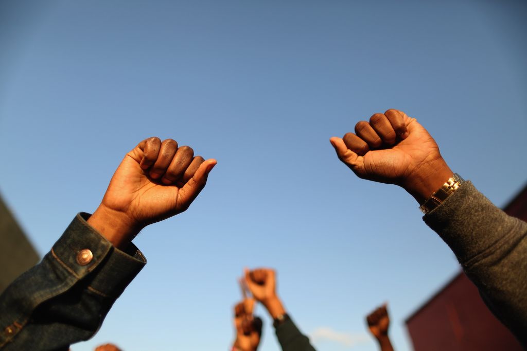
Which has the bigger maximum extent, the denim cuff seen at (102,260) or the gold wristwatch?
1) the gold wristwatch
2) the denim cuff
-> 2
